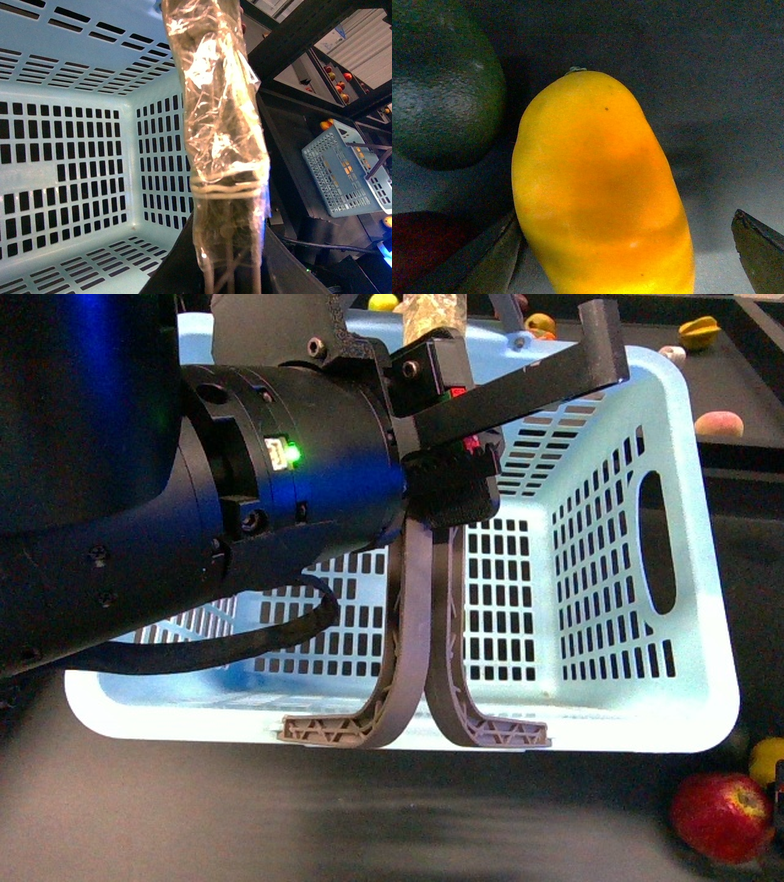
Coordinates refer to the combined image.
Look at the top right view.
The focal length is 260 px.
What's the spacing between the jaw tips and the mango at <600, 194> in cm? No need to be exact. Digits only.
3
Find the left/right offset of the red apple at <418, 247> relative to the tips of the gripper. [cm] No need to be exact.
left: 7
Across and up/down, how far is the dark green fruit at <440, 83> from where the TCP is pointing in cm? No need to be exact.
left: 6, up: 5
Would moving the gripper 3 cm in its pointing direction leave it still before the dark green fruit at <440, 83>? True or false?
False
